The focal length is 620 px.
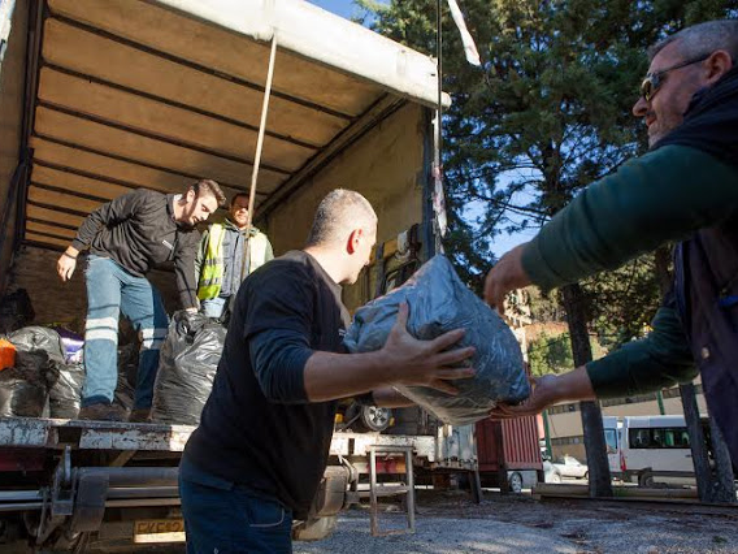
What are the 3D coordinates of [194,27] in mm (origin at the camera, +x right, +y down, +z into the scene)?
(-1519, -2161, 5334)

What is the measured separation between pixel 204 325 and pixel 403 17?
40.3 feet

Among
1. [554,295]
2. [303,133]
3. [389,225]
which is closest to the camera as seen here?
[389,225]

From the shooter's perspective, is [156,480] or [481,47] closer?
[156,480]

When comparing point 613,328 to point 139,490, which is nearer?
point 139,490

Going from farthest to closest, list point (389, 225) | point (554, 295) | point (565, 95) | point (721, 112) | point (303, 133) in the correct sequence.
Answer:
1. point (554, 295)
2. point (565, 95)
3. point (303, 133)
4. point (389, 225)
5. point (721, 112)

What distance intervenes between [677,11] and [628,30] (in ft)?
3.86

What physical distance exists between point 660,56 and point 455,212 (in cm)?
1279

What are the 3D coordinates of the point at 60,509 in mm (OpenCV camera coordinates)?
(-1323, 994, 2622)

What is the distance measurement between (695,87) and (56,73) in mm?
6074

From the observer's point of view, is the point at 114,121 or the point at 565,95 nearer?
the point at 114,121

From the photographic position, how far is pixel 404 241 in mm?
5361

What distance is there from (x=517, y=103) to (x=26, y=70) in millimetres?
9785

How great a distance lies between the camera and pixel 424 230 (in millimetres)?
5122

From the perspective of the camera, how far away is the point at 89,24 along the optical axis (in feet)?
17.5

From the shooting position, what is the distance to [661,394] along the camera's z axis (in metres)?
30.3

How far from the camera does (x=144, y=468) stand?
3052mm

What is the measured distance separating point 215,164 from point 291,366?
21.3ft

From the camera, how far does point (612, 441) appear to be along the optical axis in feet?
89.1

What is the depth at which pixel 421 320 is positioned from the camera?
147 cm

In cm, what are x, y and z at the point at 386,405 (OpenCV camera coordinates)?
(6, 46, 222)

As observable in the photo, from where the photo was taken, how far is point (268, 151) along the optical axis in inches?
289

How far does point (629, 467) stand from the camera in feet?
74.0
